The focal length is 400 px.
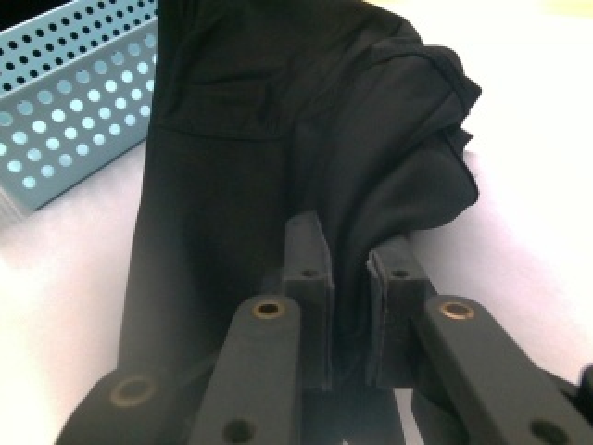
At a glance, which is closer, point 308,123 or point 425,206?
point 425,206

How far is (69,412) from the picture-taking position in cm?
19.3

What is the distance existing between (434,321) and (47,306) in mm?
251

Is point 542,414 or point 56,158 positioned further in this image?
point 56,158

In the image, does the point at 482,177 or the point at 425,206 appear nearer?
the point at 425,206

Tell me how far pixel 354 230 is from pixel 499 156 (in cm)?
18.2

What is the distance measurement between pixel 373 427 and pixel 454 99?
97 millimetres

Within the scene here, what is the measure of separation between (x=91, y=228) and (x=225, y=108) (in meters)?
0.163

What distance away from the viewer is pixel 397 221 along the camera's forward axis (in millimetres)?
103

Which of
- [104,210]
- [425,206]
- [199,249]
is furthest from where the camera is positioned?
[104,210]

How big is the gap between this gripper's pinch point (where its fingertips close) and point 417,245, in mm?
114

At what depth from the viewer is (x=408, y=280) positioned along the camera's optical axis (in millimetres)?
78

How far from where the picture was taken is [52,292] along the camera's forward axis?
253 mm

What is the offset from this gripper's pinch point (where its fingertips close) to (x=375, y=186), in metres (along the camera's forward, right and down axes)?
(0.000, 0.012, -0.019)

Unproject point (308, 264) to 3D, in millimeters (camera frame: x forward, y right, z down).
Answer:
(86, 3, 9)

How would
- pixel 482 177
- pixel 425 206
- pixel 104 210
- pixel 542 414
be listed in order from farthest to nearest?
pixel 104 210 → pixel 482 177 → pixel 425 206 → pixel 542 414

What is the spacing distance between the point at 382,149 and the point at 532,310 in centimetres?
11.6

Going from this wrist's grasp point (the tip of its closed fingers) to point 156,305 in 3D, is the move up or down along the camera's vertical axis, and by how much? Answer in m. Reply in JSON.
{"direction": "down", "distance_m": 0.025}

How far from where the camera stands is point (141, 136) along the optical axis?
0.349 metres

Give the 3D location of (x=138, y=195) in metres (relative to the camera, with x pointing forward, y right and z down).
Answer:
(0.303, -0.119, -0.020)

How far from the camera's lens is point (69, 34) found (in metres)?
0.444

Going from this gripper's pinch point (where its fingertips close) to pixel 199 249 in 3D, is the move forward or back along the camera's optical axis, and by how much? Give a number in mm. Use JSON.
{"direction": "forward", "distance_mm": 53}

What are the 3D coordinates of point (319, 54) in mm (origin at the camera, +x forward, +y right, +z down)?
(184, 11, -77)

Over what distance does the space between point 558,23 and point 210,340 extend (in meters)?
0.376

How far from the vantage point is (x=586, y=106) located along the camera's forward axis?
0.841 ft

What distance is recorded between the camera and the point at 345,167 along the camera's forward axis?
11.9cm

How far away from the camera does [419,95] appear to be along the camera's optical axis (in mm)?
123
